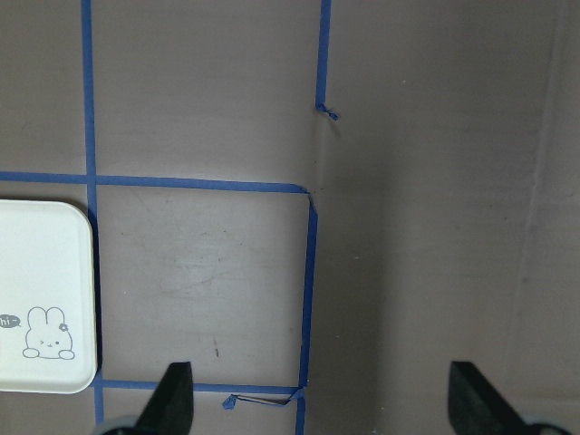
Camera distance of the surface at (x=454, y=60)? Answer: The distance from the camera to the surface at (x=454, y=60) is 43.3 centimeters.
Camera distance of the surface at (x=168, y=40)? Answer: The distance from the camera to the surface at (x=168, y=40) is 42.6 centimeters.
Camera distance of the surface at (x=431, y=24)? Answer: The distance from the camera to the surface at (x=431, y=24) is 42.7 centimeters.
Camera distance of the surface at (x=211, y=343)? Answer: The distance from the camera to the surface at (x=211, y=343) is 48.6 centimeters.
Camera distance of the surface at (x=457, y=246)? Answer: The distance from the camera to the surface at (x=457, y=246) is 46.9 centimeters.
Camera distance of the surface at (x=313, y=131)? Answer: The distance from the camera to the surface at (x=313, y=131) is 44.4 centimeters.
